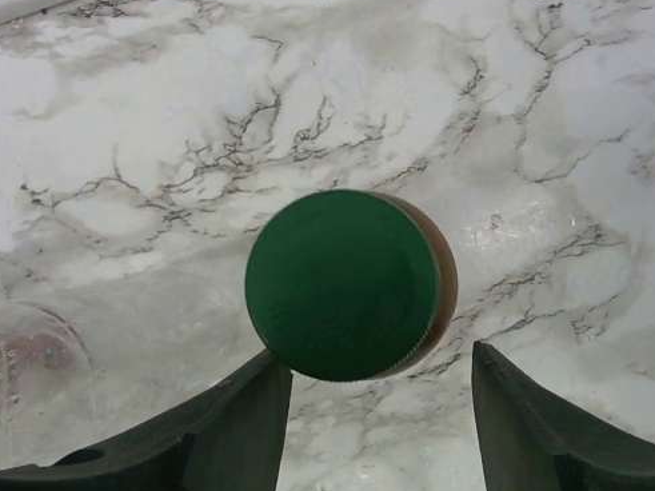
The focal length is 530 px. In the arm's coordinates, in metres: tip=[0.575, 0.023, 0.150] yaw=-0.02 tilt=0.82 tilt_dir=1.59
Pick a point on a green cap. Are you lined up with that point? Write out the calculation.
Green cap: at (340, 276)
Going straight down, the gripper lands at: (379, 356)
Error right in the picture ≈ -0.004 m
Error up in the picture ≈ 0.024 m
Picture right, in the arm's axes = (cos(yaw), sin(yaw)) = (cos(-0.02), sin(-0.02)) = (1.000, -0.020)
Picture up, in the arm's axes = (-sin(yaw), cos(yaw)) = (0.020, 1.000)
Move = error right × picture right + error up × picture up = -0.004 × (1.000, -0.020) + 0.024 × (0.020, 1.000) = (-0.004, 0.024) m
Target = tip + move = (0.575, 0.023) + (-0.004, 0.024) = (0.571, 0.047) m
Length of the move = √((-0.004)² + 0.024²) = 0.024 m
Lined up (within 0.02 m)? 0.024 ≥ 0.02, so no
